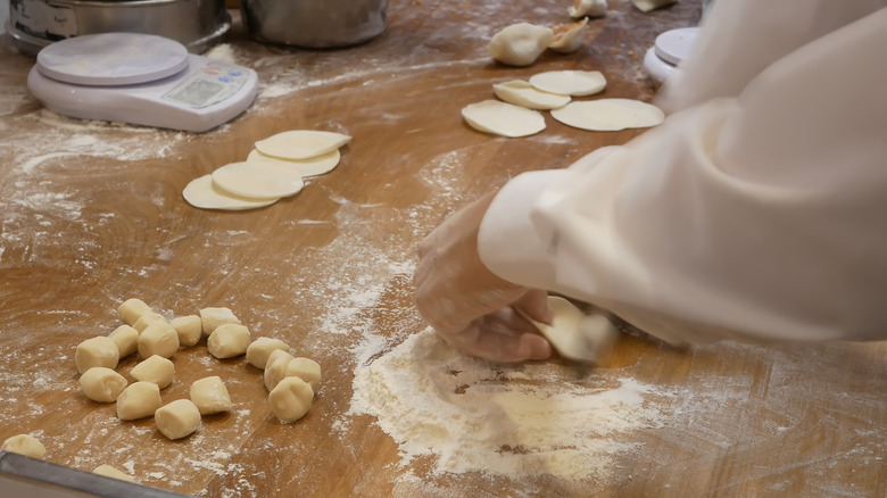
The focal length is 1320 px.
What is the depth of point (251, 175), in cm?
114.5
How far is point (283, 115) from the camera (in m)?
1.272
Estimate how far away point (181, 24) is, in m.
1.358
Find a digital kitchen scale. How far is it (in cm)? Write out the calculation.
Position in the image: (139, 83)
Endpoints: (32, 69), (255, 94)
Span in the image = sqrt((255 - 32)^2 + (94 - 69)^2) = 224 px
Physical span ≈ 21.0 cm
Distance = focal length * physical span / span in the image = 1320 * 21.0 / 224 = 123.8 cm
